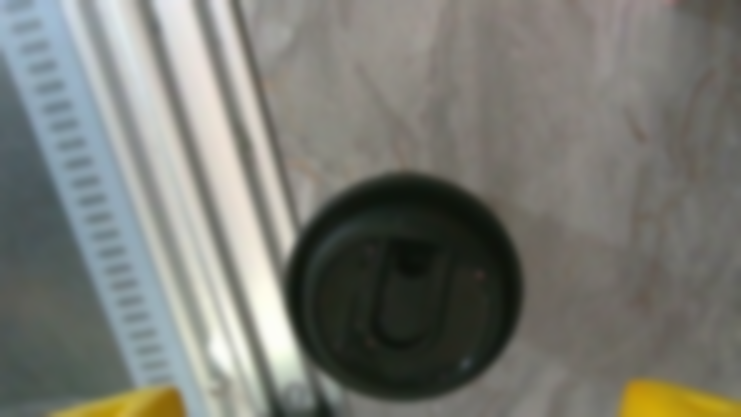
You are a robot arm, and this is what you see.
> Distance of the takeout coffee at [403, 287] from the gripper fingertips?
8.3 centimeters
